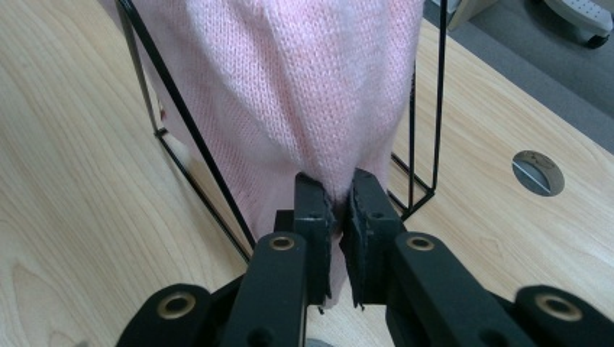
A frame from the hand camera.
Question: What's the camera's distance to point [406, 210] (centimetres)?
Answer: I'd say 26.2 centimetres.

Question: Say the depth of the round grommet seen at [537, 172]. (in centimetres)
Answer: It's about 30.6 centimetres away.

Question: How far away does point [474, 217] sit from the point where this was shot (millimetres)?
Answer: Estimated at 267 millimetres.

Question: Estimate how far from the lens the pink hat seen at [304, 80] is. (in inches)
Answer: I'd estimate 3.1 inches.

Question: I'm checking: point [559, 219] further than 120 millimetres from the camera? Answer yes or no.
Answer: yes

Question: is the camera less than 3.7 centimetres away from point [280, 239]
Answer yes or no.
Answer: no

